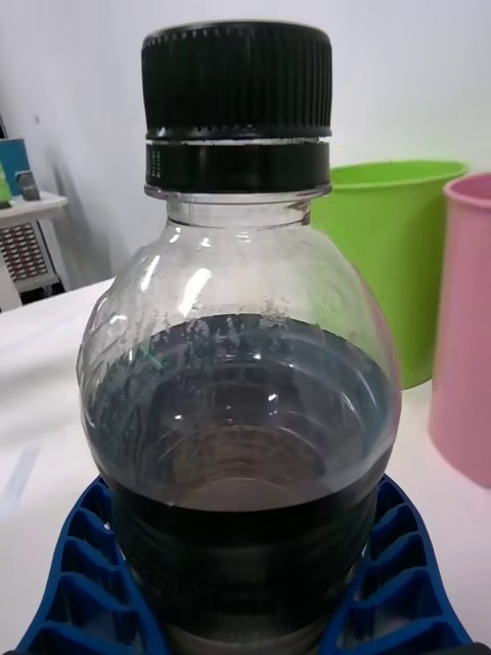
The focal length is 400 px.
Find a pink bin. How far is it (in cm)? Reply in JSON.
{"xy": [460, 405], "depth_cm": 31.4}
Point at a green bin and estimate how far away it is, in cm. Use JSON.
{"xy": [394, 226], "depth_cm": 35.2}
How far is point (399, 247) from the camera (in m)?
0.36
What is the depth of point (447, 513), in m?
0.30
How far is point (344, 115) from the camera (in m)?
0.53
